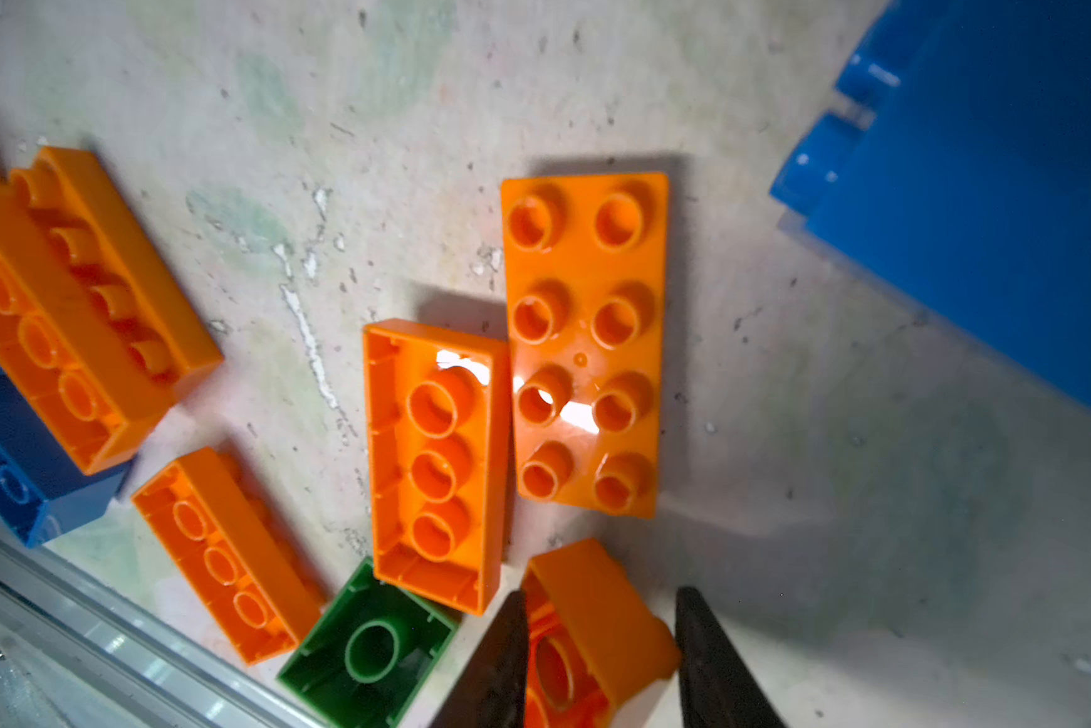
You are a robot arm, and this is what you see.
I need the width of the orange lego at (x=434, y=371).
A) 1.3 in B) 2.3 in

A

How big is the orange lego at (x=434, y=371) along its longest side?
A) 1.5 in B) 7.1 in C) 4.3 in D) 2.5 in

D

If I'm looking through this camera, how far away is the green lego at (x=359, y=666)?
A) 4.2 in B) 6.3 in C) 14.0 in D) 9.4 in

A

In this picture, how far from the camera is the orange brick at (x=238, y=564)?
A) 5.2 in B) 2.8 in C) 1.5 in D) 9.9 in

A

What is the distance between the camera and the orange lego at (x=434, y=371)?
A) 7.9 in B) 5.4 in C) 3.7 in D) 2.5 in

C

